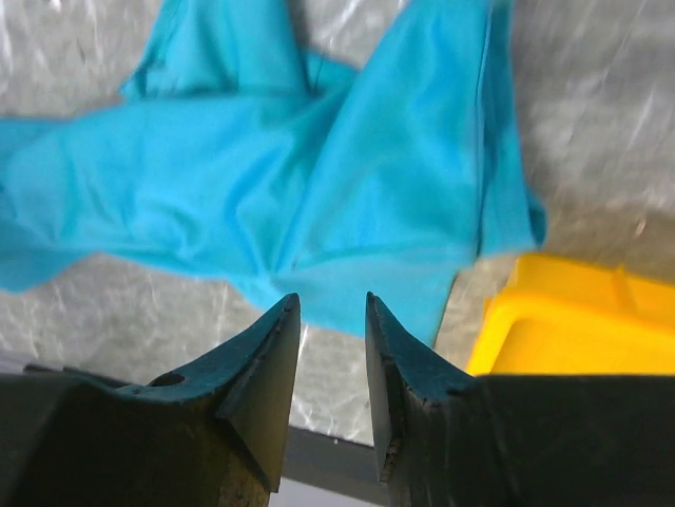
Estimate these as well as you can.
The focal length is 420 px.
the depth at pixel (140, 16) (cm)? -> Roughly 23.9 cm from the viewpoint.
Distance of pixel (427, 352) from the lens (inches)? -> It's about 3.7 in away.
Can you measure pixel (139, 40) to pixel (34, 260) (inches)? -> Roughly 11.0 in.
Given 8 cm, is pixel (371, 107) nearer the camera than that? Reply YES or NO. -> NO
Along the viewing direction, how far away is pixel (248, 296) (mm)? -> 305 mm, roughly.
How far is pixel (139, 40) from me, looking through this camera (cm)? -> 24.8 cm, roughly.
